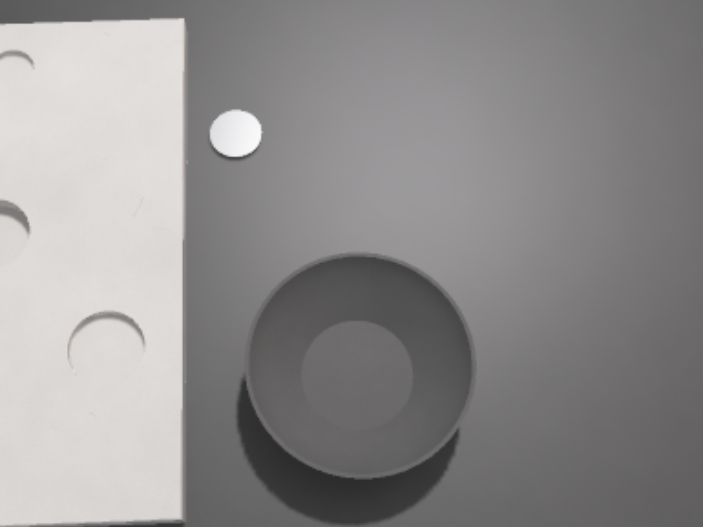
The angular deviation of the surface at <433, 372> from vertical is 46 deg.
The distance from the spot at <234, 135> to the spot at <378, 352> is 4 inches.
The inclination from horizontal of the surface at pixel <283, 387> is 44 deg.
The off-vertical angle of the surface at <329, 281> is 41 deg.
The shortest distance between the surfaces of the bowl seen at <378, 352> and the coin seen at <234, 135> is 3 inches.
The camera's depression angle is 70 deg.
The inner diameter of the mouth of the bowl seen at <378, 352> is 3 inches.
